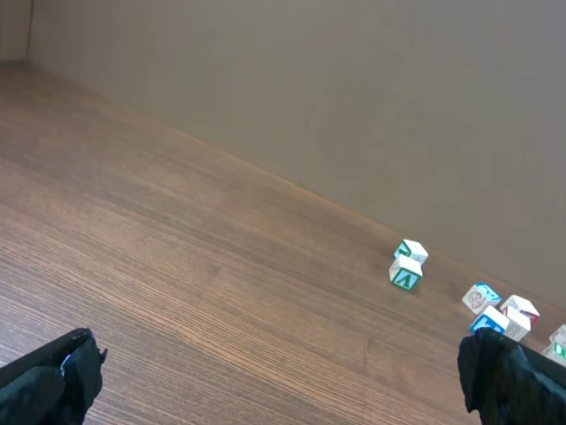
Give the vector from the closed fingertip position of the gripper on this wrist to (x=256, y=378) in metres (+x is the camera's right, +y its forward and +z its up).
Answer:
(-0.020, 0.200, -0.094)

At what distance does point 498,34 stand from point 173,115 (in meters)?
0.488

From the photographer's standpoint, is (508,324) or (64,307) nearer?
(64,307)

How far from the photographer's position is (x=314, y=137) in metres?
0.602

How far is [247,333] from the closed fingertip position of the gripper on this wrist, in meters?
0.247

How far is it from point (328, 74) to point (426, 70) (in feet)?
0.447

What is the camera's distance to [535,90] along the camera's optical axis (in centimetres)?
51.1

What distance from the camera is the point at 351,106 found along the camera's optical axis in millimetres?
571

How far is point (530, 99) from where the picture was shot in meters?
0.517

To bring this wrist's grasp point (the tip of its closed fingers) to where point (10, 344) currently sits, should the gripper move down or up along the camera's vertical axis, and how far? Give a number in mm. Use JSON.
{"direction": "down", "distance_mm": 51}

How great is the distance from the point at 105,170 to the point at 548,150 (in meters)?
0.598

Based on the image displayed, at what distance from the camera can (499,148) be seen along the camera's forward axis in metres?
0.552

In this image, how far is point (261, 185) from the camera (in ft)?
1.908

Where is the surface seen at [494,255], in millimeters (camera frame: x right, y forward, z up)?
(348, 623, -71)

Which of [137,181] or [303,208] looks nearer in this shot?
[137,181]

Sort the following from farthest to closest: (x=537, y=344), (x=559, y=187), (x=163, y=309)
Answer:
(x=559, y=187) > (x=537, y=344) > (x=163, y=309)

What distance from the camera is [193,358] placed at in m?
0.289

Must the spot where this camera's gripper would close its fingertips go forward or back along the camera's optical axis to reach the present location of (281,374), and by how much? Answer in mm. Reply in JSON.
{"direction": "forward", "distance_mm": 212}

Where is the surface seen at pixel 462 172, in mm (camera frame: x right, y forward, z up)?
(273, 577, 60)

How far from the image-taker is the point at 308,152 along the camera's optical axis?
2.018ft

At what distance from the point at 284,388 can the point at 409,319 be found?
8.06 inches

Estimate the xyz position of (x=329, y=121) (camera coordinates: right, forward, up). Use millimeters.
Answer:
(71, 587, 140)

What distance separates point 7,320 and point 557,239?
70.0cm

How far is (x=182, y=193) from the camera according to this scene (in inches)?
18.87

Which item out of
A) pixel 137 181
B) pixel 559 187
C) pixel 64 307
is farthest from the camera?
pixel 559 187

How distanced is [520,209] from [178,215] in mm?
506

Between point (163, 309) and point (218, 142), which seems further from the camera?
point (218, 142)
